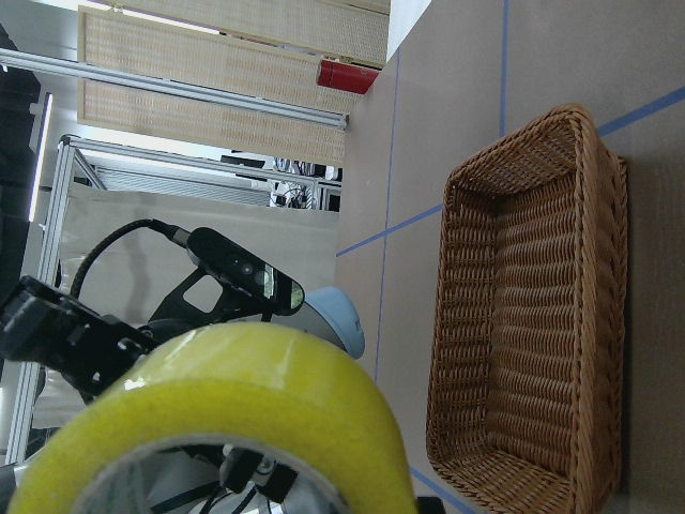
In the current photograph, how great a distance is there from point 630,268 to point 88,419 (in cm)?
40.8

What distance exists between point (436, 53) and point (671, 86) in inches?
20.48

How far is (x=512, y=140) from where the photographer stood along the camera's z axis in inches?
18.19

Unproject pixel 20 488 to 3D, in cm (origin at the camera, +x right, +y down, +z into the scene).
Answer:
(-7.3, 5.3, 11.2)

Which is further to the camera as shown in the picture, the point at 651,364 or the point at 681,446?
the point at 651,364

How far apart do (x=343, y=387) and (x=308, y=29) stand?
1.911 m

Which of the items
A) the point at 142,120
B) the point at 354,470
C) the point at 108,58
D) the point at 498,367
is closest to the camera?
the point at 354,470

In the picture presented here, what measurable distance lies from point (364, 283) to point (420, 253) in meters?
0.298

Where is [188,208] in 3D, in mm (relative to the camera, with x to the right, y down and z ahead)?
(-569, -175, 1826)

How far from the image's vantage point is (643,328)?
0.380 metres

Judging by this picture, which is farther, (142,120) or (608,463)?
(142,120)

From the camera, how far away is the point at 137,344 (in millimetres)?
277

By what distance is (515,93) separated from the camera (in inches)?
23.41

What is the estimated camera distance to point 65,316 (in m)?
0.252

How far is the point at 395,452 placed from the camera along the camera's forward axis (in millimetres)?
121

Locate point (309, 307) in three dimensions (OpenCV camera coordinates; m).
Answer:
(-0.030, 0.048, 0.449)

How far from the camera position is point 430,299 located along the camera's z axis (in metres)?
0.758

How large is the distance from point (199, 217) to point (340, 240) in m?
0.719

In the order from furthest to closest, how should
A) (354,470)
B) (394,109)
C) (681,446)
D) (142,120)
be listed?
(142,120) → (394,109) → (681,446) → (354,470)

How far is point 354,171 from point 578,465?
1025 millimetres

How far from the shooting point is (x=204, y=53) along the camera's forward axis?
168.9 cm

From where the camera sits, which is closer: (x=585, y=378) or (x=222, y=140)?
(x=585, y=378)

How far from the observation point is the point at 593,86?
46.5cm
